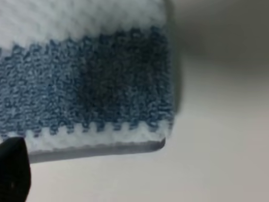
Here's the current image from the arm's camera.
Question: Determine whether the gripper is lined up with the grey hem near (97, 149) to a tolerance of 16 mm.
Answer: No

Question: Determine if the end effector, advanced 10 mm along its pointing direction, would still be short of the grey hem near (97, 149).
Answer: Yes

